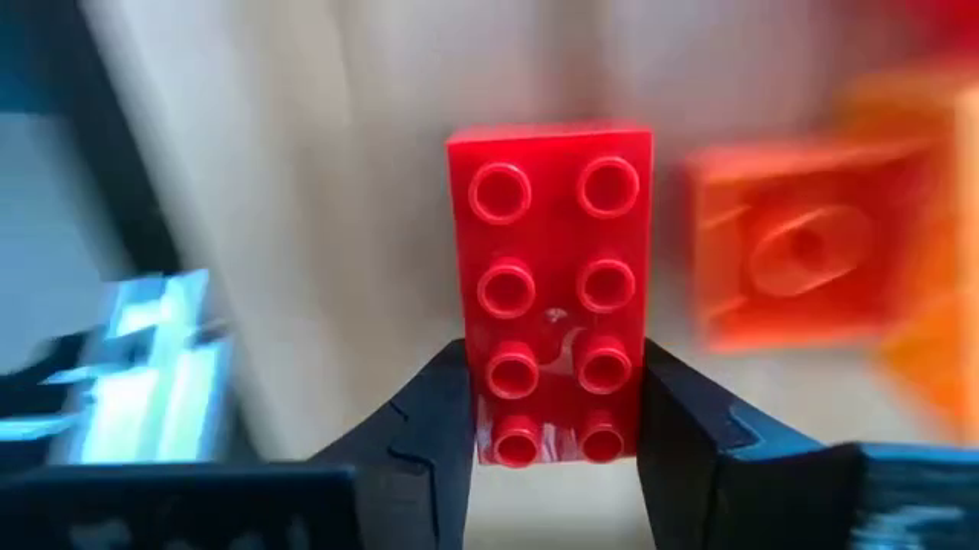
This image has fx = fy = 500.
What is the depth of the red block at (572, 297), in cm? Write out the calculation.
Real size: about 2.9 cm
Endpoints: (462, 297), (644, 297)
Size in the image = 644 - 462 = 182 px
Distance from the camera = focal length * real size / size in the image = 500 * 2.9 / 182 = 8.0 cm
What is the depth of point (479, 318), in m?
0.08
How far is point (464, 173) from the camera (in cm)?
7.4
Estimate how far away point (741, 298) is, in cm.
10.1
